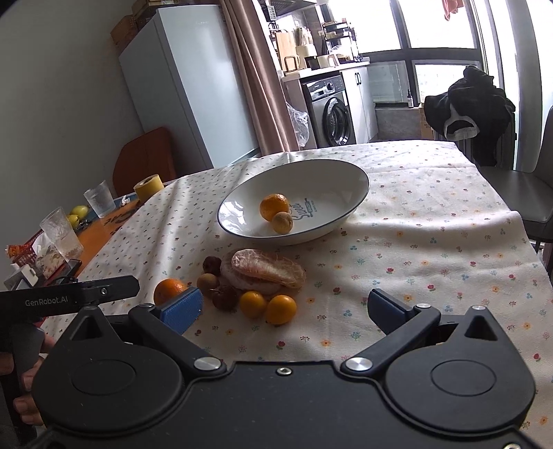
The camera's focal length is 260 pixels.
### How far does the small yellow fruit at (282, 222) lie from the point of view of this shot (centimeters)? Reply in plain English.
Around 30.9 cm.

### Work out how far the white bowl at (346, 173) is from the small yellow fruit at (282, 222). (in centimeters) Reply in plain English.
About 12.9 cm.

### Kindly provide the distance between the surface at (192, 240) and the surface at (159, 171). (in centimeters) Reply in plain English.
~91.9 cm

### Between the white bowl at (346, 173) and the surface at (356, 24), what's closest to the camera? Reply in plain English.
It looks like the white bowl at (346, 173) is nearer.

